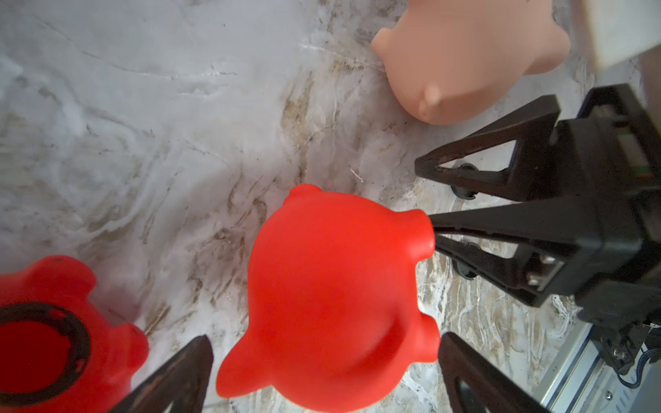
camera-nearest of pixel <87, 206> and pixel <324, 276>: pixel <324, 276>
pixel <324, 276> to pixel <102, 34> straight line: 23 cm
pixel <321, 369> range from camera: 10 cm
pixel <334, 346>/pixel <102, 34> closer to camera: pixel <334, 346>
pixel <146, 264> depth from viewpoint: 17 cm
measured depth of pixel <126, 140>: 17 cm
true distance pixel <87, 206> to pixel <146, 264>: 5 cm
